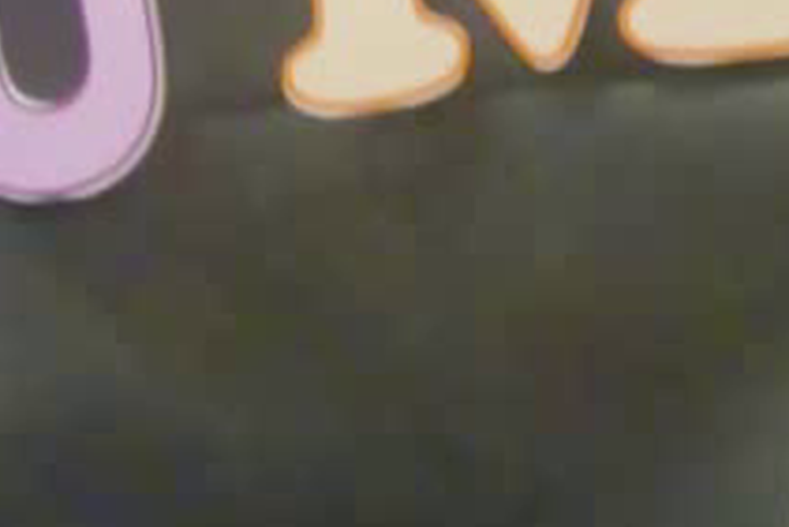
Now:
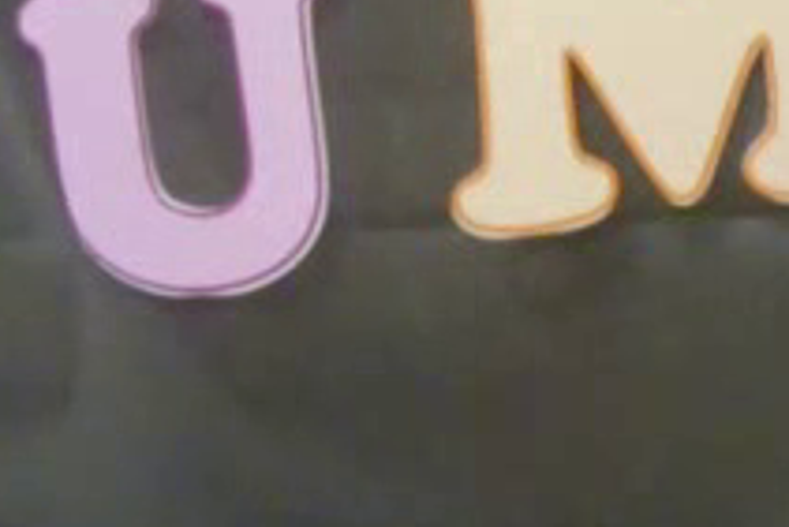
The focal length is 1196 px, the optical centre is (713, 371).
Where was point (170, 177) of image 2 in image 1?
[15, 71]
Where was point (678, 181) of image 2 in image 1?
[541, 40]
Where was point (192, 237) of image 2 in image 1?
[38, 134]
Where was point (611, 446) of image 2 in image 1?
[480, 359]
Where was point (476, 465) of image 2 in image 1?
[334, 383]
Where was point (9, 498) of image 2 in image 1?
out of view
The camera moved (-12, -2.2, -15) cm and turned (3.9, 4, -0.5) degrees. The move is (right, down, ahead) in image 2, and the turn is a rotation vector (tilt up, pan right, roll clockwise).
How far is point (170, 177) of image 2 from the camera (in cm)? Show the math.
Same point in image 1: (15, 71)
Lens distortion: too large to triangulate
Depth by eye ≈ 83.1 cm
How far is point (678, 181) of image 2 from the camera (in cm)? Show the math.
Same point in image 1: (541, 40)
Lens distortion: too large to triangulate
Depth by eye ≈ 82.6 cm
